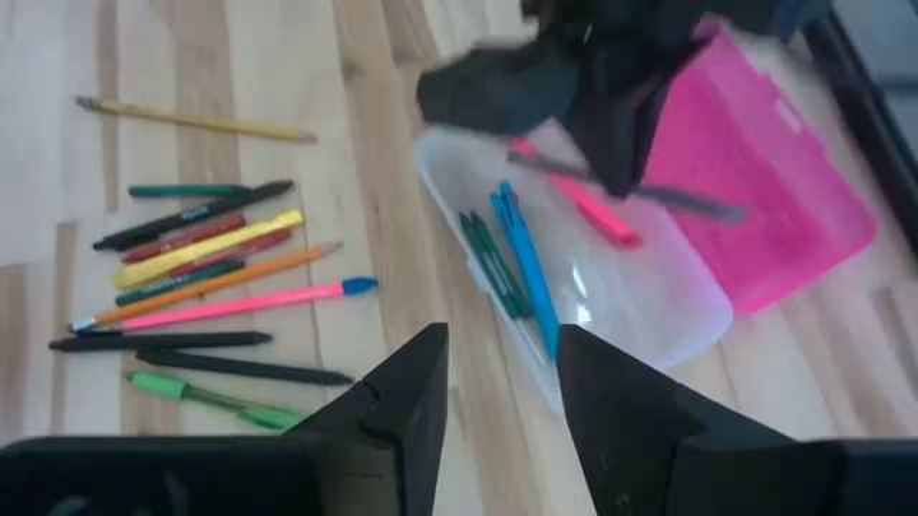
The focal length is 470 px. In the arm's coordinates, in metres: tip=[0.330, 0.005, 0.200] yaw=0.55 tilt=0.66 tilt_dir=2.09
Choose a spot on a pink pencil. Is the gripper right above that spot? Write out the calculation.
Pink pencil: at (355, 285)
Where the gripper would land: (467, 382)
Error right in the image ≈ -0.079 m
Error up in the image ≈ 0.064 m
Image right, in the arm's axes = (cos(yaw), sin(yaw)) = (cos(0.55), sin(0.55)) = (0.853, 0.523)
Image up, in the arm's axes = (-sin(yaw), cos(yaw)) = (-0.523, 0.853)
Move = error right × image right + error up × image up = -0.079 × (0.853, 0.523) + 0.064 × (-0.523, 0.853) = (-0.101, 0.013) m
Target = tip + move = (0.330, 0.005) + (-0.101, 0.013) = (0.229, 0.018) m
Distance to move = √((-0.101)² + 0.013²) = 0.102 m
Lined up (within 0.02 m)? 0.102 ≥ 0.02, so no
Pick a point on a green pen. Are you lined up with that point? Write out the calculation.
Green pen: at (273, 417)
Where the gripper would land: (467, 382)
Error right in the image ≈ -0.126 m
Error up in the image ≈ -0.024 m
Image right, in the arm's axes = (cos(yaw), sin(yaw)) = (cos(0.55), sin(0.55)) = (0.853, 0.523)
Image up, in the arm's axes = (-sin(yaw), cos(yaw)) = (-0.523, 0.853)
Move = error right × image right + error up × image up = -0.126 × (0.853, 0.523) + (-0.024) × (-0.523, 0.853) = (-0.095, -0.086) m
Target = tip + move = (0.330, 0.005) + (-0.095, -0.086) = (0.235, -0.081) m
Distance to move = √((-0.095)² + (-0.086)²) = 0.128 m
Lined up (within 0.02 m)? 0.128 ≥ 0.02, so no
